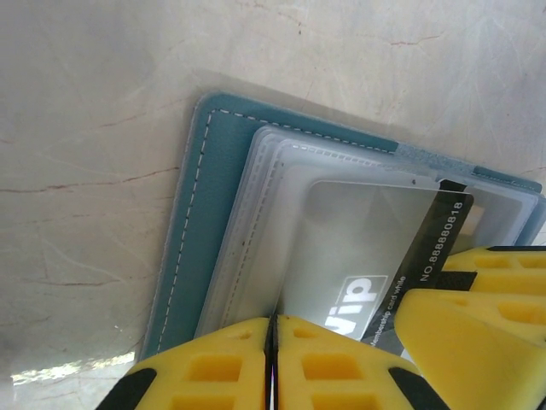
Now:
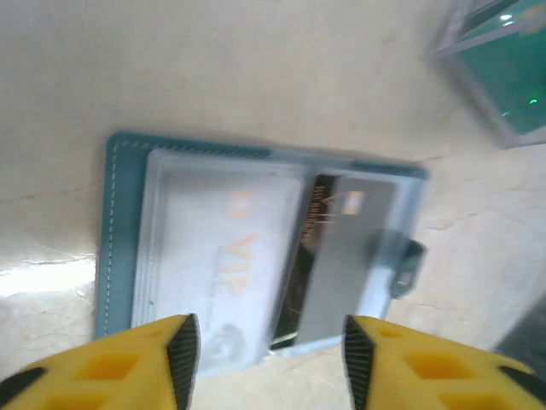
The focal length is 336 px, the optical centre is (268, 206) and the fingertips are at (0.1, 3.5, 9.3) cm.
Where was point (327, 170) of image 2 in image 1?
[452, 176]
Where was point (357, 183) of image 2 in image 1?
[481, 196]
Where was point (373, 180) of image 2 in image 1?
[498, 194]
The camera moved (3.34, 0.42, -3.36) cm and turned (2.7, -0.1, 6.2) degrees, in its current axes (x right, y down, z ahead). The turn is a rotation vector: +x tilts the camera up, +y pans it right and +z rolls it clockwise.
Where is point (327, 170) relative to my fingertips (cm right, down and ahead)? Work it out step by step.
Match in image 1: (452, 176)
Lens distortion: small
Without the rotation = (452, 176) rotated by (-2.7, 0.1, -6.2) degrees = (448, 172)
Disparity in x = 448 - 327 = 121 px
Pixels from centre = 448 - 268 = 180 px
Depth = (focal length × move right - pixels from centre × move ahead) / disparity = (336 × 3.34 - 180 × (-3.36)) / 121 = (1122.24 - (-604.8)) / 121 = 1727.04 / 121 = 14.3 cm
Right of the camera = (x - centre x) × depth / focal length = (327 - 268) × 14.3 / 336 = 2.5 cm
Down from the camera = (y - centre y) × depth / focal length = (170 - 206) × 14.3 / 336 = -1.5 cm
Offset = (right, down, depth) - fingertips = (2.5, -1.5, 14.3) - (0.1, 3.5, 9.3) = (2.4, -5.0, 5.0) cm
Between the fingers? no
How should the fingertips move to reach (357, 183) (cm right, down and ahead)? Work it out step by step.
Match in image 1: (481, 196)
Lens distortion: small
Without the rotation = (481, 196) rotated by (-2.7, 0.1, -6.2) degrees = (480, 189)
Disparity in x = 480 - 357 = 123 px
Pixels from centre = 480 - 268 = 212 px
Depth = (focal length × move right - pixels from centre × move ahead) / disparity = (336 × 3.34 - 212 × (-3.36)) / 123 = (1122.24 - (-712.32)) / 123 = 1834.56 / 123 = 14.9 cm
Right of the camera = (x - centre x) × depth / focal length = (357 - 268) × 14.9 / 336 = 3.9 cm
Down from the camera = (y - centre y) × depth / focal length = (183 - 206) × 14.9 / 336 = -1.0 cm
Offset = (right, down, depth) - fingertips = (3.9, -1.0, 14.9) - (0.1, 3.5, 9.3) = (3.8, -4.5, 5.6) cm
Between the fingers? no
